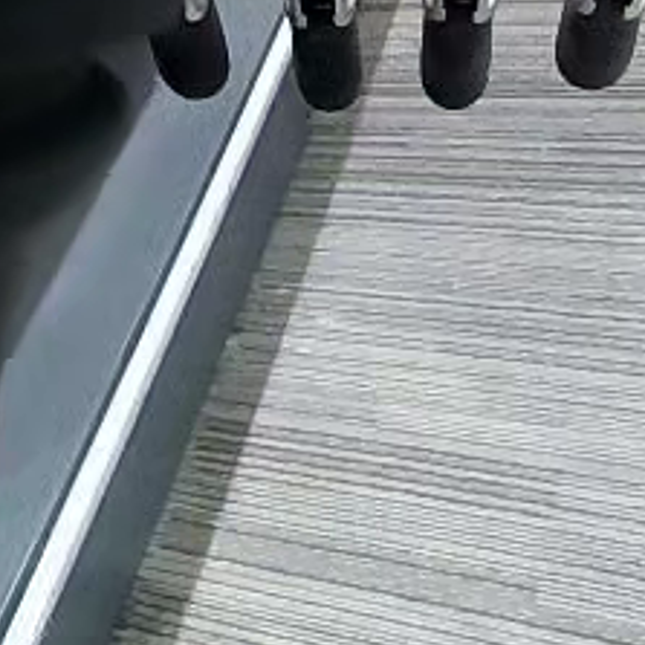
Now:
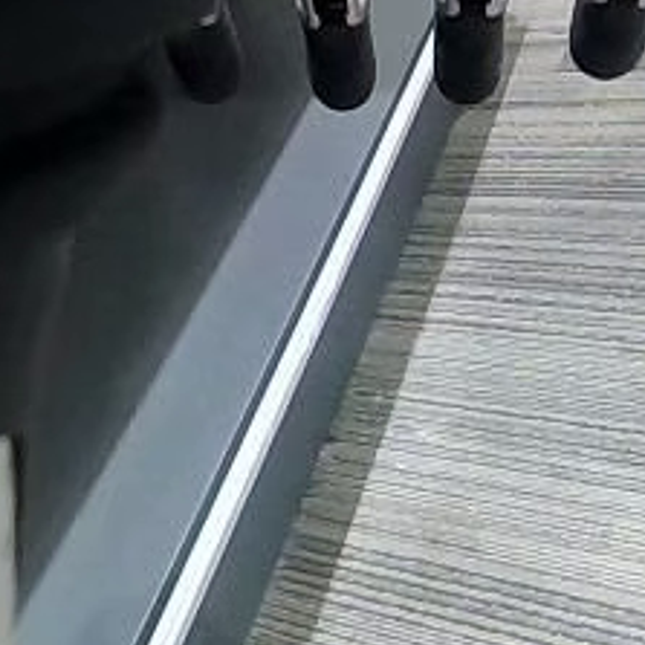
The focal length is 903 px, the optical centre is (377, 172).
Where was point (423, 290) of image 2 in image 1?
[324, 188]
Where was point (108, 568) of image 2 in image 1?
[22, 447]
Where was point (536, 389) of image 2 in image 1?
[431, 274]
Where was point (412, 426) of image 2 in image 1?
[314, 314]
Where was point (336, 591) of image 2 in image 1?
[245, 465]
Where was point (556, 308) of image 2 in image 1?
[450, 199]
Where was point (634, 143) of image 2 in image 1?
[525, 42]
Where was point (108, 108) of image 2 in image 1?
on the gripper
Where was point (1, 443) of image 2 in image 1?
on the gripper
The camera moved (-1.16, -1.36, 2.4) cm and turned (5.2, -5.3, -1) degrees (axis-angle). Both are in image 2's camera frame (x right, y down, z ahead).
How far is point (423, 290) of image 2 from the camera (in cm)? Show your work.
In image 1: (324, 188)
Lens distortion: small
Without the rotation = (324, 188) rotated by (-5.2, 5.3, 1) degrees = (407, 270)
Parallax in y = 270 - 290 = -20 px
Pixels from centre = 270 - 172 = 98 px
Depth = (focal length · move down - pixels from centre · move ahead) / parallax = (903 · (-1.36) - 98 · 2.4) / (-20) = (-1228.08 - 235.2) / (-20) = -1463.28 / (-20) = 73.2 cm
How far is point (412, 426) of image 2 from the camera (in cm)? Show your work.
In image 1: (314, 314)
Lens distortion: small
Without the rotation = (314, 314) rotated by (-5.2, 5.3, 1) degrees = (394, 399)
Parallax in y = 399 - 426 = -27 px
Pixels from centre = 399 - 172 = 227 px
Depth = (focal length · move down - pixels from centre · move ahead) / parallax = (903 · (-1.36) - 227 · 2.4) / (-27) = (-1228.08 - 544.8) / (-27) = -1772.88 / (-27) = 65.7 cm
